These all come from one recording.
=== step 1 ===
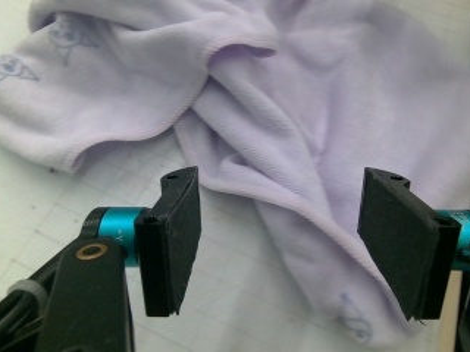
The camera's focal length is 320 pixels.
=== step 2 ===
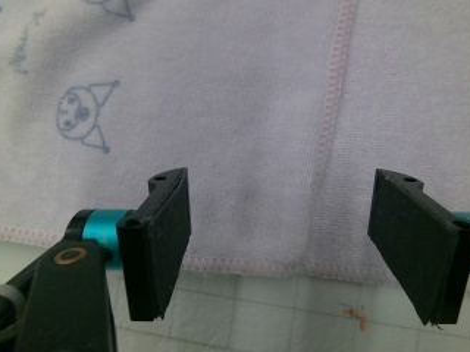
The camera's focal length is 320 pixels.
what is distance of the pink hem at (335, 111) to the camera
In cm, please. Roughly 12.4 centimetres
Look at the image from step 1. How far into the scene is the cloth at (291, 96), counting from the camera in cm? Roughly 23.4 centimetres
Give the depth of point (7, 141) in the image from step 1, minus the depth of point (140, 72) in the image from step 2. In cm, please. 8.3 centimetres
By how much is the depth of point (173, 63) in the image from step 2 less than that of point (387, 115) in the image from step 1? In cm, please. 9.8 centimetres
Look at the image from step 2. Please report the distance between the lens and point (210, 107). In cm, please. Roughly 12.9 centimetres
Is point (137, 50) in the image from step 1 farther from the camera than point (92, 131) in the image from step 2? Yes
